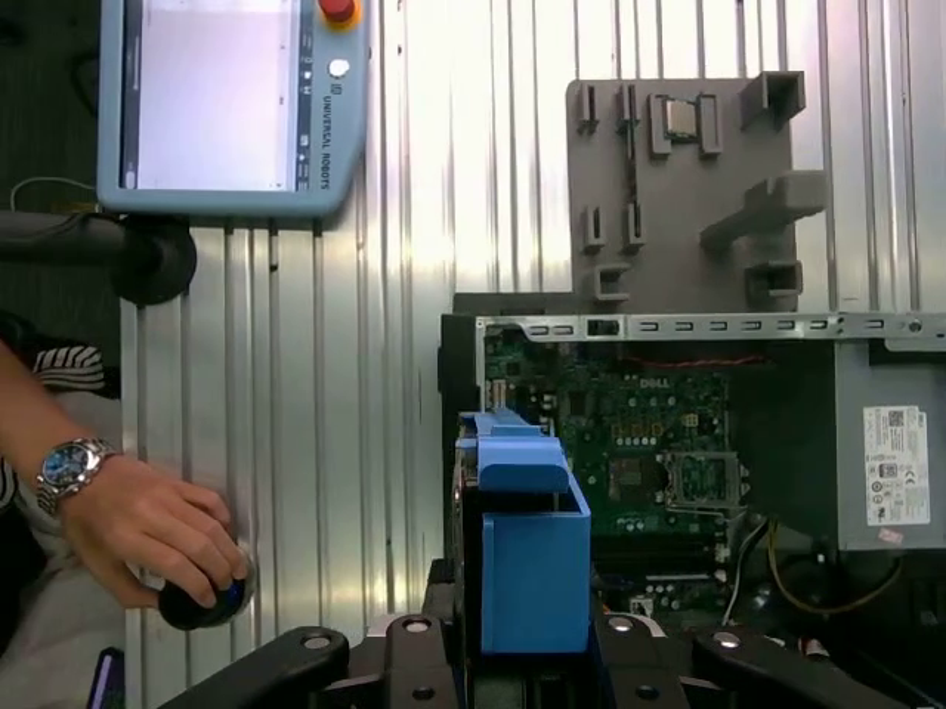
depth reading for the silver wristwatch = 479 mm
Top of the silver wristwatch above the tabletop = 49 mm
